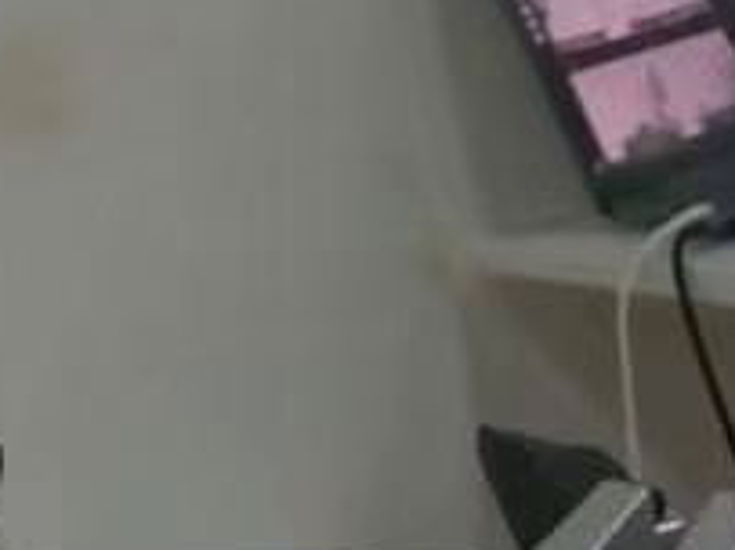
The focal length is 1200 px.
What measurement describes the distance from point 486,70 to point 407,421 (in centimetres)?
23.3

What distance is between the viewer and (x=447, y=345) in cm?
78.6

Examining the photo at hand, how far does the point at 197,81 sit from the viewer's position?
27.88 inches

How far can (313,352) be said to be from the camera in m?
0.747

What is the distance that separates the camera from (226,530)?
2.389ft

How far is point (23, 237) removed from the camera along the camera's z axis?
66.7 cm

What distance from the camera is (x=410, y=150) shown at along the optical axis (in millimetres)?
771

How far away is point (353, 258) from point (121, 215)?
15.1cm

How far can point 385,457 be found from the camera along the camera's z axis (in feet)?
2.532

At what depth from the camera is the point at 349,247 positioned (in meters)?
0.755

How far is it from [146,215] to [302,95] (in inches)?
4.89

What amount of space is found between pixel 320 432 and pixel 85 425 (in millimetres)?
149

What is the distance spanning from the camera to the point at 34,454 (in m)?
0.675

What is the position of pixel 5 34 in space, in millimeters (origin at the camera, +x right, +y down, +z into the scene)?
(-208, -138, 657)

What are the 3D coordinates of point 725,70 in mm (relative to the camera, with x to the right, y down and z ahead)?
(215, -127, 761)

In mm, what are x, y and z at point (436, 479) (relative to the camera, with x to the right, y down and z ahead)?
(40, 129, 787)
